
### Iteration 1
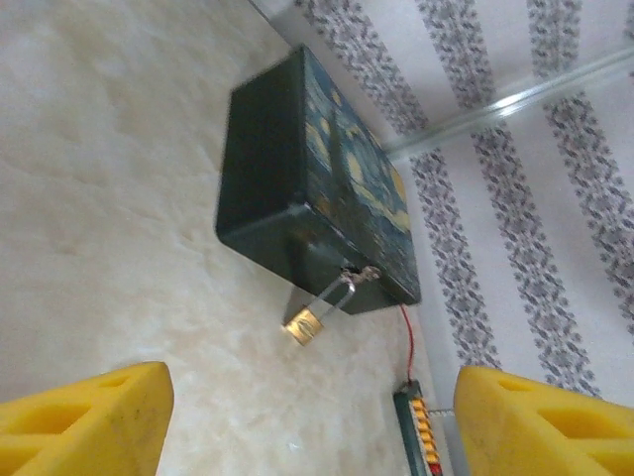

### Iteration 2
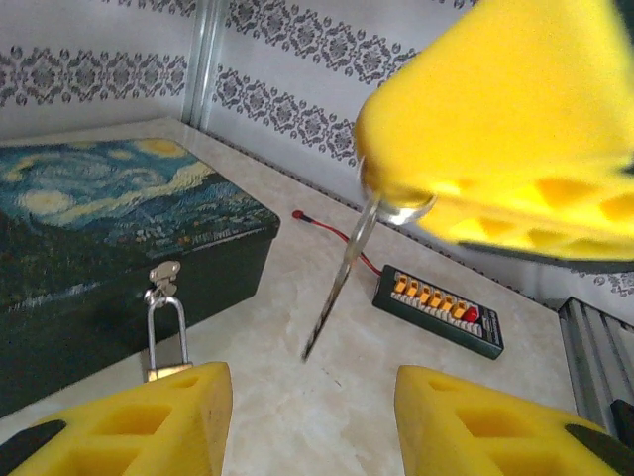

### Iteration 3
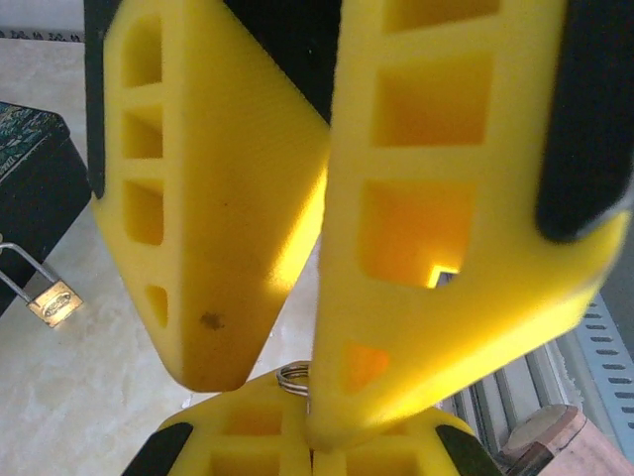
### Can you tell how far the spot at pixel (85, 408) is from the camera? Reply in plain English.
Measured from the camera, the spot at pixel (85, 408) is 275 mm away.

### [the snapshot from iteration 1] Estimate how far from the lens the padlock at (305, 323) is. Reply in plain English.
Looking through the camera, the padlock at (305, 323) is about 341 mm away.

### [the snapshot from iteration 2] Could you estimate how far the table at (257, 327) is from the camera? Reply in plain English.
Relative to the camera, the table at (257, 327) sits at a depth of 348 mm.

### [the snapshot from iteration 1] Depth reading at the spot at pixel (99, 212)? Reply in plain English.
As far as I can tell, the spot at pixel (99, 212) is 224 mm from the camera.

